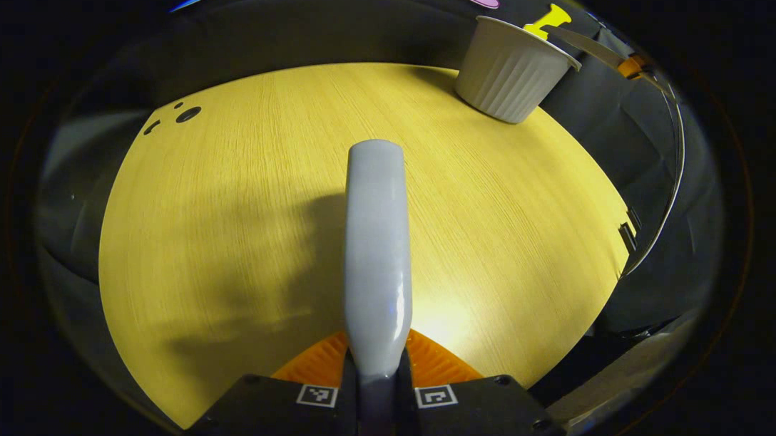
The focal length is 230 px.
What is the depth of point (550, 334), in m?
0.164
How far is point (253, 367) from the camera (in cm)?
12.4
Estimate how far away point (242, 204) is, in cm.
17.6
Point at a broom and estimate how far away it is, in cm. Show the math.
Location: (377, 251)
Opposite edges: (344, 309), (411, 309)
Span in pixels = 411 − 344 = 67 px
True span ≈ 3.0 cm
Depth = focal length × true span / span in pixels = 230 × 3.0 / 67 = 10.3 cm
